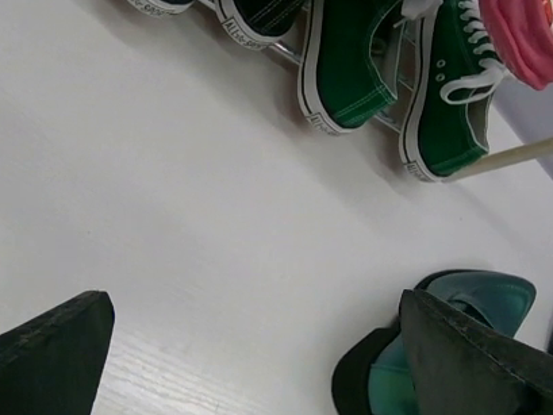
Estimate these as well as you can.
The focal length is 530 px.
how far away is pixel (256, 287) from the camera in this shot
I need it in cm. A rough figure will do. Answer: About 42 centimeters.
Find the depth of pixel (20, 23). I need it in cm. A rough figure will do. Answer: Looks like 35 centimeters.
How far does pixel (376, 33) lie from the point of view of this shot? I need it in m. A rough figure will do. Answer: 0.45 meters, roughly.
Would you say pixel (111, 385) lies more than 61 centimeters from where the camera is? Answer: Nope
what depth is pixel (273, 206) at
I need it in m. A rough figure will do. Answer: Maybe 0.45 meters.
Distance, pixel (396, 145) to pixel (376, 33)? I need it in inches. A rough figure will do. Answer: About 6 inches.
